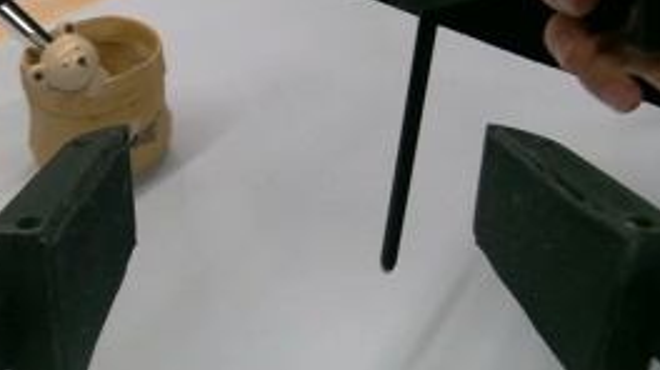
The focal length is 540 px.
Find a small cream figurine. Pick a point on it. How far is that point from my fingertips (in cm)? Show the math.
Where the fingertips would meet: pixel (296, 165), depth ≈ 11.4 cm
Small cream figurine: pixel (68, 68), depth ≈ 25.6 cm
Forward = object depth - fingertip depth = 25.6 - 11.4 = 14.2 cm
Right of the fingertips ≈ -9.5 cm
Down from the fingertips ≈ -3.6 cm
Straight-line distance = sqrt(forward^2 + right^2 + down^2) = sqrt(14.2^2 + (-9.5)^2 + (-3.6)^2) = 17.5 cm
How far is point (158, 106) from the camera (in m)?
0.318
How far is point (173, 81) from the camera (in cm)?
41.3
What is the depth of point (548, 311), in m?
0.084
